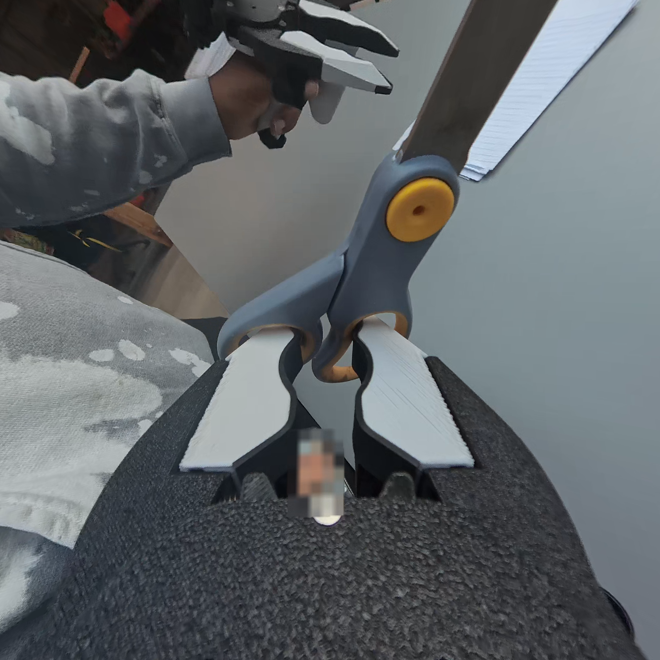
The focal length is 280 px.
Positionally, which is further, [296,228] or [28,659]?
[296,228]

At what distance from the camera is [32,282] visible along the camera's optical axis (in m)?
0.205

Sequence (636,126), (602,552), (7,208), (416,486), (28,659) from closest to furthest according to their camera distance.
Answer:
(28,659), (416,486), (602,552), (636,126), (7,208)

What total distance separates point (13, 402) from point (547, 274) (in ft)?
1.206

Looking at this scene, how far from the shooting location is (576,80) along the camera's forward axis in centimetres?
25.1

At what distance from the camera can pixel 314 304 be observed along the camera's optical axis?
0.101 meters

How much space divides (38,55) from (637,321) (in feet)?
22.192

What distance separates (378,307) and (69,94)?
0.392 meters

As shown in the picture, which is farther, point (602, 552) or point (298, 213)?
point (298, 213)

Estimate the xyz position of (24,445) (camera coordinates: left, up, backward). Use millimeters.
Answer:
(163, -62, -148)

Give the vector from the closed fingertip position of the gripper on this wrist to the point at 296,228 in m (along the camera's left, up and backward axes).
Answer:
(0.052, 0.143, -0.279)

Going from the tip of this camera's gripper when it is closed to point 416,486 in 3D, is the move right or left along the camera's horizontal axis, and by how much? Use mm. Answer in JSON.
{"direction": "right", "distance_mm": 20}

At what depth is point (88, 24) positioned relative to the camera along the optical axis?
13.032ft

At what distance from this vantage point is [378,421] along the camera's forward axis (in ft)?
0.240

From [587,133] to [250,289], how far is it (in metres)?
0.428

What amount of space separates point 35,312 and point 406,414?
0.825 ft

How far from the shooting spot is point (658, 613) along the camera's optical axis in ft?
0.500

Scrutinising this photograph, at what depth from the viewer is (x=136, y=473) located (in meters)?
0.061

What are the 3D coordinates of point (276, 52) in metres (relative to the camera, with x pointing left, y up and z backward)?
(0.045, 0.231, -0.231)

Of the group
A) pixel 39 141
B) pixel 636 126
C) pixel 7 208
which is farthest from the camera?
pixel 7 208

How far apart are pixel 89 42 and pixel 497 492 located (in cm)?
673.8

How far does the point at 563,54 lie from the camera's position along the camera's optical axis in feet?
0.863

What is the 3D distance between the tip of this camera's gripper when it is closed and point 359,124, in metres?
0.391

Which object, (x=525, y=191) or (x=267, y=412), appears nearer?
(x=267, y=412)

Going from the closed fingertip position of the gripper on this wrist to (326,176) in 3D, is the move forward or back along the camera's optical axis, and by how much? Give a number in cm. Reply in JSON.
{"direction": "forward", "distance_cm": 27.0}

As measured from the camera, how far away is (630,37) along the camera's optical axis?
236mm

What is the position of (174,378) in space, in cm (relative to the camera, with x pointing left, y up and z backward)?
(13.3, -4.2, -23.7)
